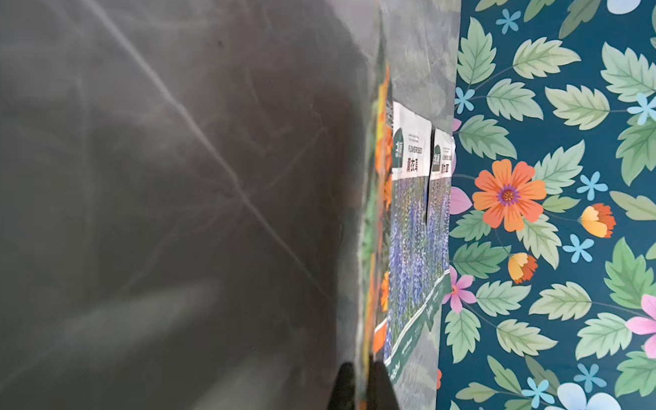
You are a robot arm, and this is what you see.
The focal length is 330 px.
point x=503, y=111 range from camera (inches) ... 15.7
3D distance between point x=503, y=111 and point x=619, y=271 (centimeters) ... 22.5
